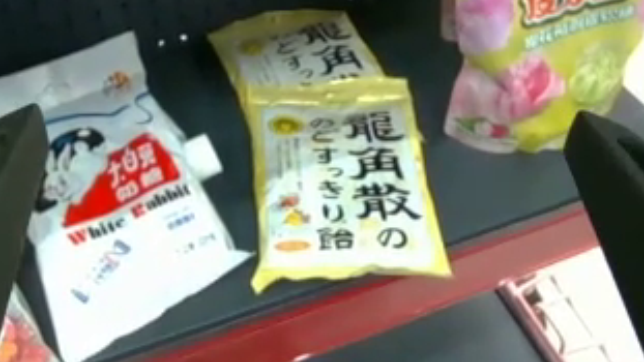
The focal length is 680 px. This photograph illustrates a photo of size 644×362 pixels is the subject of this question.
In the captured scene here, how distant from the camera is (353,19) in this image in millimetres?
650

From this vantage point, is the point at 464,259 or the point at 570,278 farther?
the point at 570,278

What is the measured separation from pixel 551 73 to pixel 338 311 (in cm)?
23.6

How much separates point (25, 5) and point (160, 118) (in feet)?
0.51

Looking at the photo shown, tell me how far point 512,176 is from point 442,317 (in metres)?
0.40

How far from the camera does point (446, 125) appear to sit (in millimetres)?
560

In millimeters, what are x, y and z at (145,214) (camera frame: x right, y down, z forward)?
(-119, 23, 448)

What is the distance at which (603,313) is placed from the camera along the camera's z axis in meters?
0.91

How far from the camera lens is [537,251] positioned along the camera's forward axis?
1.736ft

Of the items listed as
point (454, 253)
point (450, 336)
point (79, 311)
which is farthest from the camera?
point (450, 336)

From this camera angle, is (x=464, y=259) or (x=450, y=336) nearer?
(x=464, y=259)

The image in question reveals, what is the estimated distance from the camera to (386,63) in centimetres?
61.5

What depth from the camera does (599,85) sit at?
0.54 metres

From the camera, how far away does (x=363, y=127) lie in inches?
20.95

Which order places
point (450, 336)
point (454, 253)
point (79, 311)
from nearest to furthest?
point (79, 311) → point (454, 253) → point (450, 336)

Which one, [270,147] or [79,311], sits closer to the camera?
[79,311]

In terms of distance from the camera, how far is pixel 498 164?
549 mm

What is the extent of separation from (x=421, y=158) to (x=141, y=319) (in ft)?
0.77

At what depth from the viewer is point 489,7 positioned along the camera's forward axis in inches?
18.64

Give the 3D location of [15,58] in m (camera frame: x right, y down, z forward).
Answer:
(-0.260, -0.103, 0.549)

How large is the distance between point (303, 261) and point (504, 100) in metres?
0.20

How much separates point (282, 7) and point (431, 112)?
0.580 feet

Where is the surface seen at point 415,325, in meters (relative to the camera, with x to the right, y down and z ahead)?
(0.118, 0.188, 0.892)
